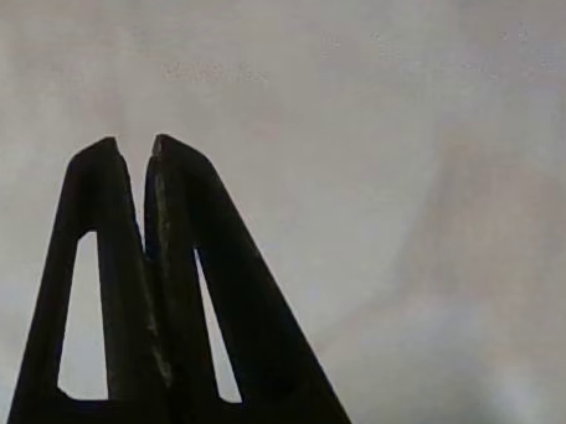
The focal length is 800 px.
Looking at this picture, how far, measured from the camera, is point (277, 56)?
0.503 metres

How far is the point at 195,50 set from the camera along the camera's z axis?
0.518 meters

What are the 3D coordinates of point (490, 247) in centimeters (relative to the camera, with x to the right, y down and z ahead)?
(9.7, 1.7, 42.4)

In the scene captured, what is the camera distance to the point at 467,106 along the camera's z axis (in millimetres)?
444

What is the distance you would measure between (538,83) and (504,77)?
18 millimetres

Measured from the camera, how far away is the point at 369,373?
452mm

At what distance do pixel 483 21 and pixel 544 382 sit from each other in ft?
0.590

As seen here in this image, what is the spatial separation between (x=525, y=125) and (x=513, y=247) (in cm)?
5.8

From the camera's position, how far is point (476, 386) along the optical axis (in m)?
0.439

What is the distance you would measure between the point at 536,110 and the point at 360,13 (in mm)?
136

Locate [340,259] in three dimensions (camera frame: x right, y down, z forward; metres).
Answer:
(0.029, 0.026, 0.455)

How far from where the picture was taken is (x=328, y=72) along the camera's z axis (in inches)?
19.33

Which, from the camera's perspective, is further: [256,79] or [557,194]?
[256,79]

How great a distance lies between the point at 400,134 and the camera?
1.530 ft

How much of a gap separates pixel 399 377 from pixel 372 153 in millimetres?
122

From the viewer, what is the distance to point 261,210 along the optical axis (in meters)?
0.466

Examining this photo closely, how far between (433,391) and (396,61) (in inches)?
7.23

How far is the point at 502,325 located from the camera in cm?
42.0

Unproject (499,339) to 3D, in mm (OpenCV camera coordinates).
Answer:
(100, 61, 421)
